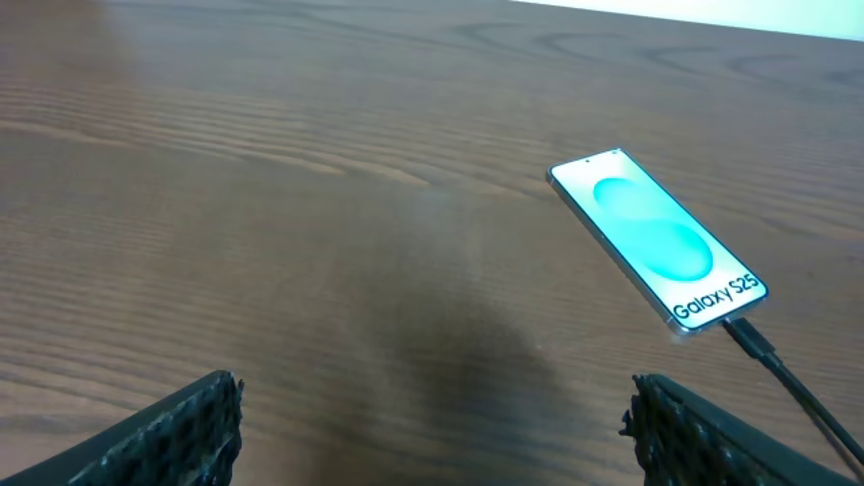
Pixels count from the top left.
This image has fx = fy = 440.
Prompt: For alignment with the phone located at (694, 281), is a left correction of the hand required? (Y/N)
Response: N.

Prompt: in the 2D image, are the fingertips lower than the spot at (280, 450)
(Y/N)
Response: N.

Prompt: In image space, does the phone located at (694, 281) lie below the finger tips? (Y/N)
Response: N.

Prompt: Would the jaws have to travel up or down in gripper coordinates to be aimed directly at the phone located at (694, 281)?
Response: Down.

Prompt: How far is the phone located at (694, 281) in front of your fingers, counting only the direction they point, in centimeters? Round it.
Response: 15 cm.

